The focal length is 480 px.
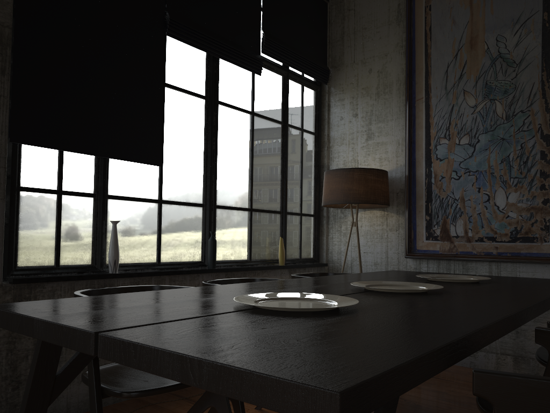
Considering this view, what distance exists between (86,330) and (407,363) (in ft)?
2.97

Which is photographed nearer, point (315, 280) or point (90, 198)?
point (315, 280)

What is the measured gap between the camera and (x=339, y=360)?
3.56 ft

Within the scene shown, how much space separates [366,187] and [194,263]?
1949 millimetres

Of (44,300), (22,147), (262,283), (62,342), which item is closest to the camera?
(62,342)

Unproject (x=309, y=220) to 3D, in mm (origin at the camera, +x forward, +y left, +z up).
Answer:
(5923, -424, 14)

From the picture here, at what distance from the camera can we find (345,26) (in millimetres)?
6029

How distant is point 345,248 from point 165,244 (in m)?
2.51

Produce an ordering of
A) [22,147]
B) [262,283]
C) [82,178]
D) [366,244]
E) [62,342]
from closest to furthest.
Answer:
[62,342], [262,283], [22,147], [82,178], [366,244]

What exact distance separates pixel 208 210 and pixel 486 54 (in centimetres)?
326

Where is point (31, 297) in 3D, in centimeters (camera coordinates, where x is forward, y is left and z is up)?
(319, 163, -50)

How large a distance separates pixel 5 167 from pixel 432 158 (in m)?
4.07

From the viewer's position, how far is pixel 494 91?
482 cm

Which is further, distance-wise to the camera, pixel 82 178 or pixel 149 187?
pixel 149 187

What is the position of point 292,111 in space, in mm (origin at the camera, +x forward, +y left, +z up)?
(5684, -215, 1322)

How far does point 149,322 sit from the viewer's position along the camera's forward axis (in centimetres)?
154

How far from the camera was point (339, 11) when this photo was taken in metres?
6.09

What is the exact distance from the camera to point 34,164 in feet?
10.9

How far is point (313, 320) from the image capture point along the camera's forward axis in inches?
64.5

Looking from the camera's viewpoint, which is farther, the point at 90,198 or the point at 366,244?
the point at 366,244

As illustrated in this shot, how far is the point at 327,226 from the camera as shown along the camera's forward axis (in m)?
6.06

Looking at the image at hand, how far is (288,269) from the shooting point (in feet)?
17.7

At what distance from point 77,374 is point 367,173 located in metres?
3.68
